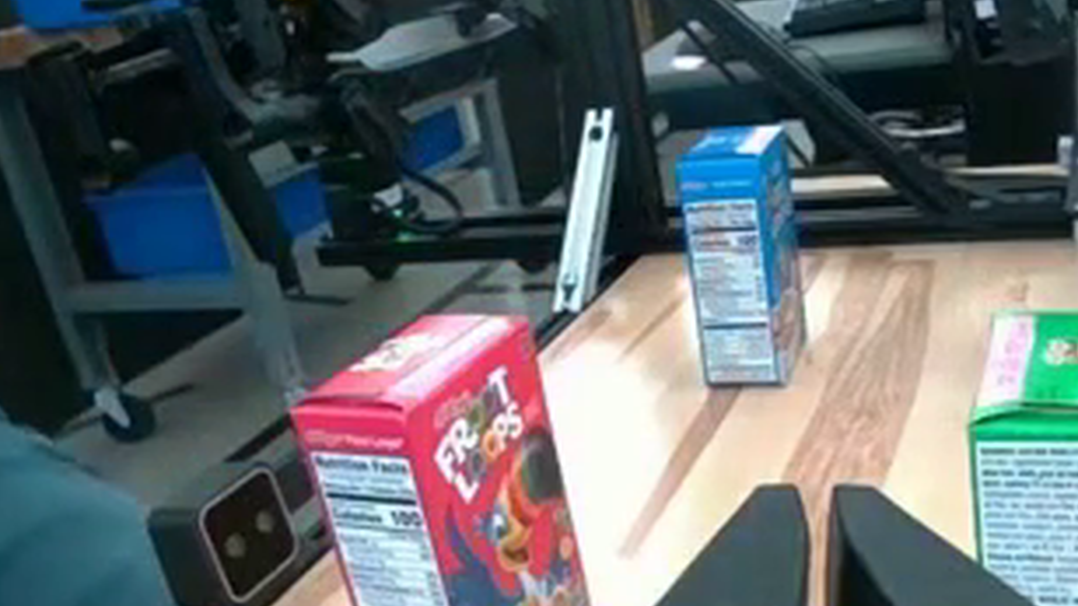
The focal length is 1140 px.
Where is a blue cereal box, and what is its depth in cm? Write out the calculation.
Pixel: (740, 218)
Opposite edges: (728, 133), (756, 383)
Apparent size = sqrt((756 - 728)^2 + (383 - 133)^2) = 252 px
Actual size ≈ 12.7 cm
Depth = focal length * actual size / apparent size = 1140 * 12.7 / 252 = 57.5 cm
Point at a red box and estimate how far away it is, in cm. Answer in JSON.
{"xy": [428, 443], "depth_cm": 32.9}
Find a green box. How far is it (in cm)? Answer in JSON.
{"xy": [1065, 457], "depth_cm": 25.7}
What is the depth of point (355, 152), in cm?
88.8
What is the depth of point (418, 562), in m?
0.34
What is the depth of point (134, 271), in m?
2.74
